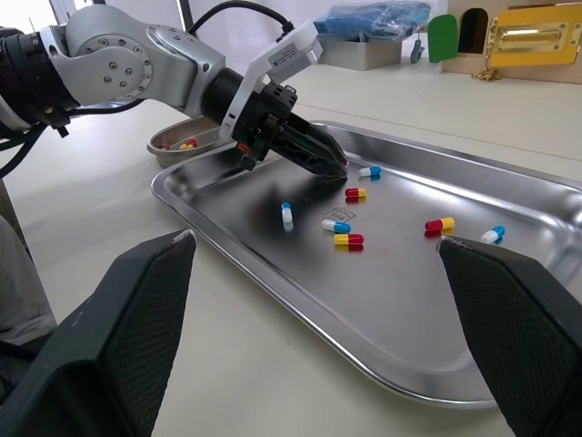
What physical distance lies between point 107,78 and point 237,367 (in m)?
0.24

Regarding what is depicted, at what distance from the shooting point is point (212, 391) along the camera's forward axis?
0.16 metres

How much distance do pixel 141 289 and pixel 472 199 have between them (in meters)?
0.27

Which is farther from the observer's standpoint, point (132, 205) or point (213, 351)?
point (132, 205)

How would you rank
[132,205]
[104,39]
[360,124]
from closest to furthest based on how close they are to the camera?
[104,39], [132,205], [360,124]

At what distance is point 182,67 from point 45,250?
0.596ft

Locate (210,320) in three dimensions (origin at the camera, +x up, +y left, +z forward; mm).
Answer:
(-54, 43, 195)

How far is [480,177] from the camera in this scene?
27.5 centimetres

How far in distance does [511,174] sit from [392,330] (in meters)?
0.17

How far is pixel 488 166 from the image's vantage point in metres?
0.27

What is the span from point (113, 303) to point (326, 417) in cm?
11.4

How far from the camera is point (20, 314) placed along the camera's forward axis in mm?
1056

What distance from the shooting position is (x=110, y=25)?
0.26m

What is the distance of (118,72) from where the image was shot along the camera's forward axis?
0.27 meters

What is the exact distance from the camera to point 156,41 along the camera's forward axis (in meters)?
0.28

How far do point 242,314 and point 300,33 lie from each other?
20.7 centimetres

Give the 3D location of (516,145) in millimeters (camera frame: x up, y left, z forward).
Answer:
(74, -222, 336)

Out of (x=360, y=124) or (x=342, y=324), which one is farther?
(x=360, y=124)

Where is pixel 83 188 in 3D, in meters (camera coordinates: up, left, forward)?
(0.035, 0.214, 0.368)

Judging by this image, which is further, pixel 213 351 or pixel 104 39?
pixel 104 39

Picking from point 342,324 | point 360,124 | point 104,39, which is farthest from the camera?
point 360,124

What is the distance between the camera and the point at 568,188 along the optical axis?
0.23m

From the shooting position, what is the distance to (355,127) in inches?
14.57
